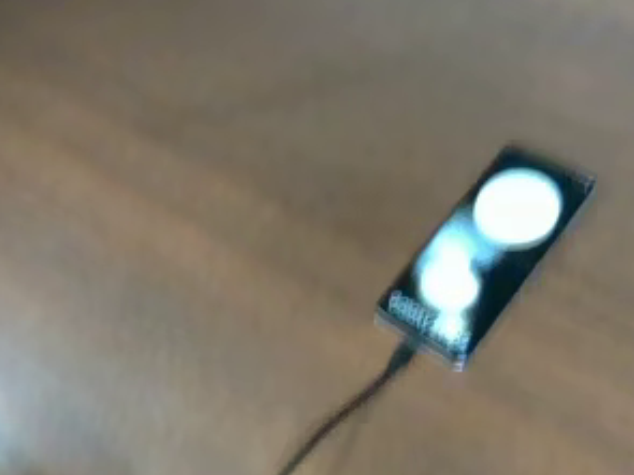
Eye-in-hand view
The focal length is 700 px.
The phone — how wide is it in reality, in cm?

6.7 cm.

